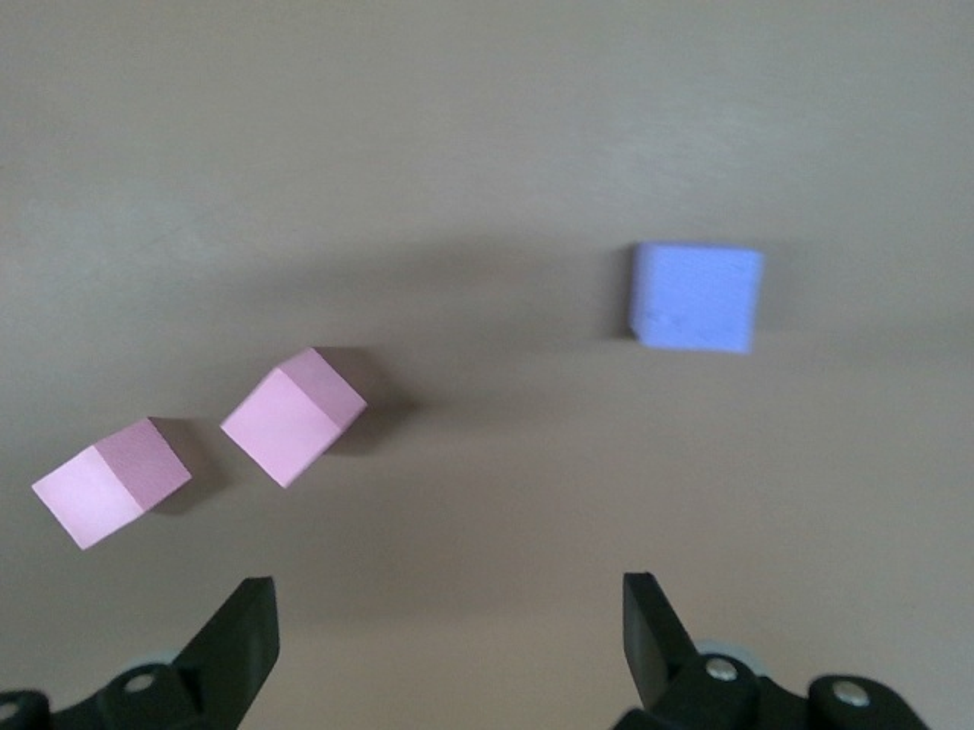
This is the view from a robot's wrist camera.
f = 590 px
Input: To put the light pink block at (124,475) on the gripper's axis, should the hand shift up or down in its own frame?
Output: down
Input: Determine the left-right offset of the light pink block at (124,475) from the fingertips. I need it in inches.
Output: left 9.7
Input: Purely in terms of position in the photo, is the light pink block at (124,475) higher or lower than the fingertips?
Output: higher
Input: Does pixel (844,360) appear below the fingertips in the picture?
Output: no
